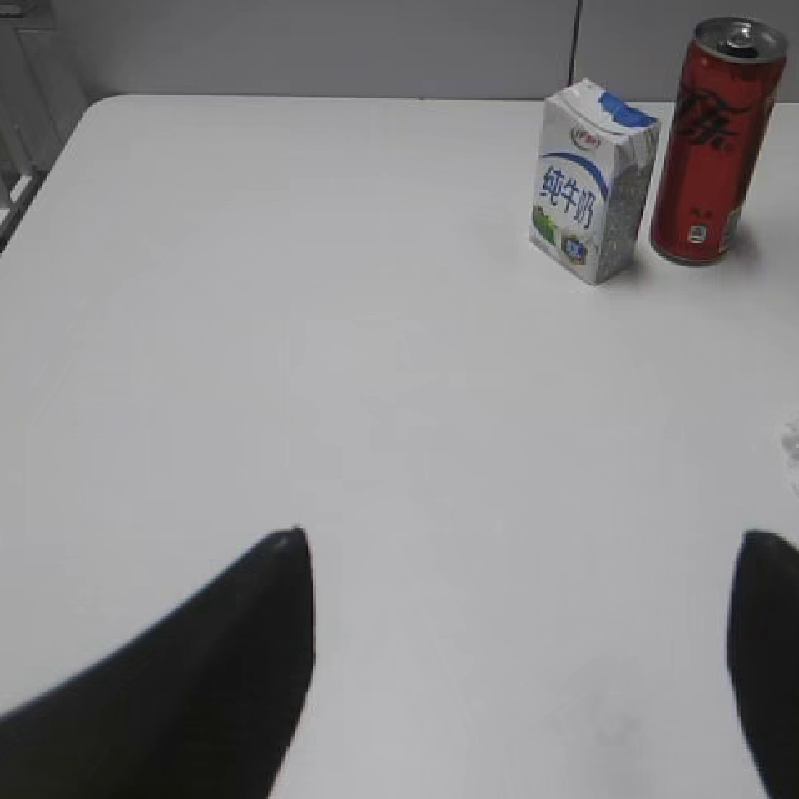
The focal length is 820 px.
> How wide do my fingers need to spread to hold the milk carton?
Close to 0.068 metres.
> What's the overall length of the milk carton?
It's 0.111 metres long.
